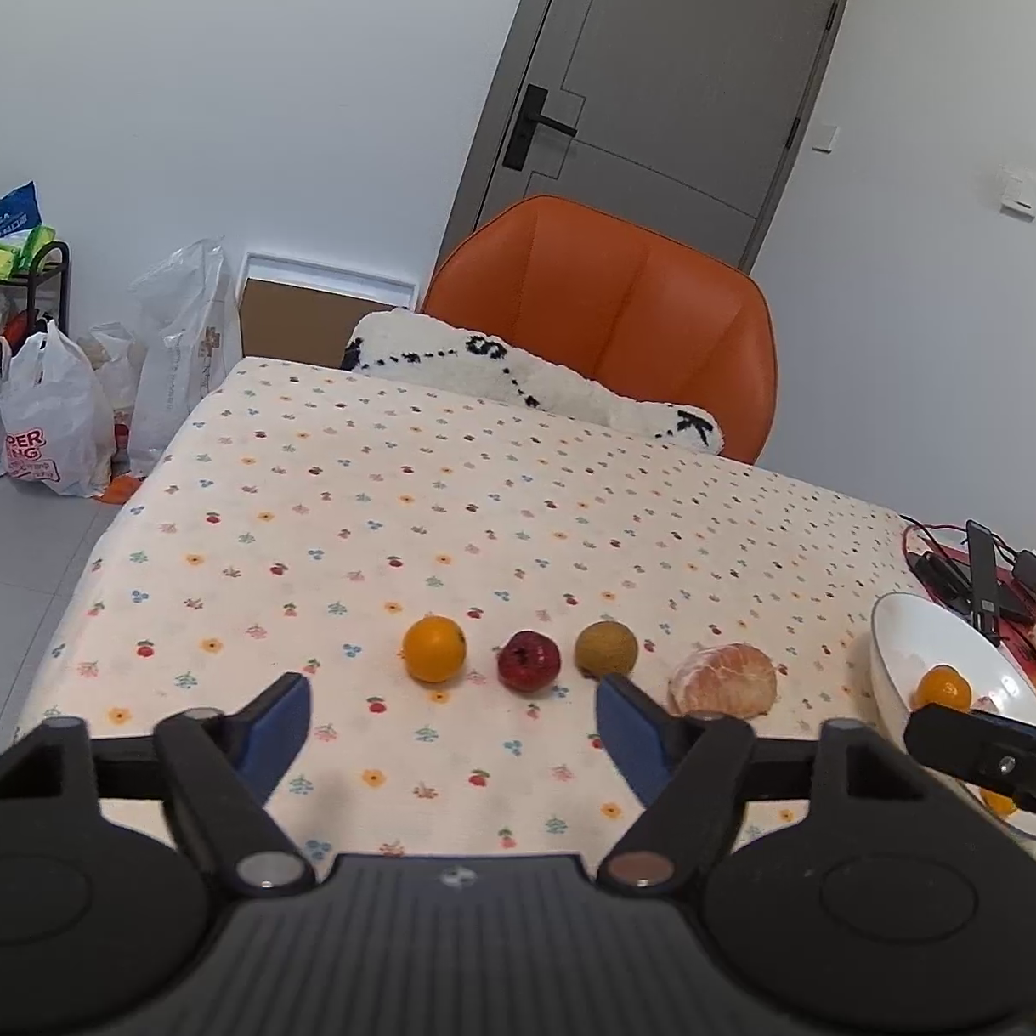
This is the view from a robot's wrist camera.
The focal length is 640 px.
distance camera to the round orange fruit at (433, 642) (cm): 23.4
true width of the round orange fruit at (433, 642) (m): 0.024
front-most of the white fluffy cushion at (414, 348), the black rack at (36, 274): white fluffy cushion
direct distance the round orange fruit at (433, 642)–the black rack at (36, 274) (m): 1.574
